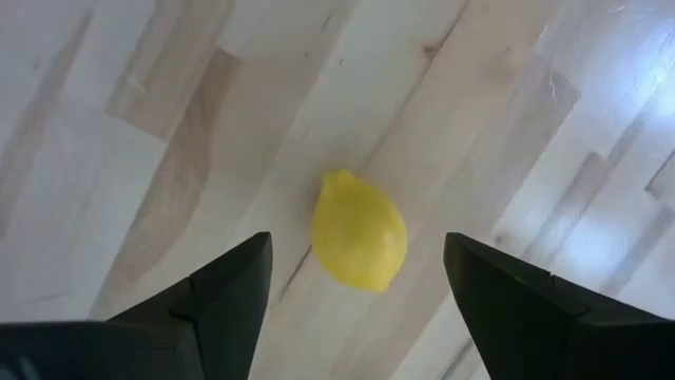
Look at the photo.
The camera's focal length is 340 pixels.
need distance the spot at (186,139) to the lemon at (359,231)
3.5 inches
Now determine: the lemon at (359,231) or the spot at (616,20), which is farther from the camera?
The spot at (616,20)
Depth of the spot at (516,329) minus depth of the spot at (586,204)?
-5.8 inches
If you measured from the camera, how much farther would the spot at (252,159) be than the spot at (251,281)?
3.2 inches
